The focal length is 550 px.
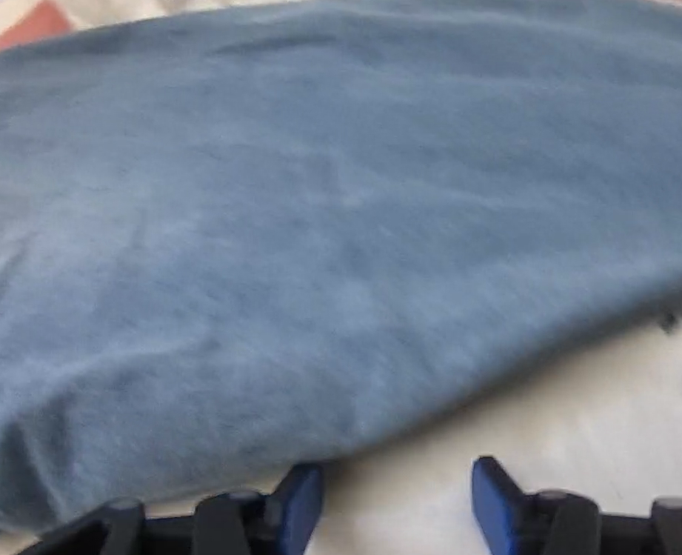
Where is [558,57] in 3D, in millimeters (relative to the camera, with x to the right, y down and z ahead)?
(109, -117, 251)

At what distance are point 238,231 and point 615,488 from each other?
14.8 cm

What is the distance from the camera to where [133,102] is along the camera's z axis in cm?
24.3

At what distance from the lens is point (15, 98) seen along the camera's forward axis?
24.8cm

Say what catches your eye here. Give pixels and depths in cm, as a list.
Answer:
- cream bedspread (660,448): 13.7 cm

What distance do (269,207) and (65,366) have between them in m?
0.090

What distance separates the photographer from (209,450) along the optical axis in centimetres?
14.4

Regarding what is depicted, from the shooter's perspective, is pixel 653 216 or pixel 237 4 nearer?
pixel 653 216

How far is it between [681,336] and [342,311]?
0.116 m

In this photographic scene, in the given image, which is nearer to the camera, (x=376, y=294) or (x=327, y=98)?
(x=376, y=294)

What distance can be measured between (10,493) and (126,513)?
0.269 feet

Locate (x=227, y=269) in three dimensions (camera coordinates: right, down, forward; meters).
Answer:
(-0.038, -0.003, 0.181)

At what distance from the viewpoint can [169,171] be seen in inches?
8.32

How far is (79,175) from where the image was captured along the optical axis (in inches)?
8.45

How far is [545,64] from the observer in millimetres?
247

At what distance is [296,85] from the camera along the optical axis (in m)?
0.242

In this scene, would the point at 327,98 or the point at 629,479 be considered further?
the point at 327,98

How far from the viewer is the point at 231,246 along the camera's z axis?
18.6cm
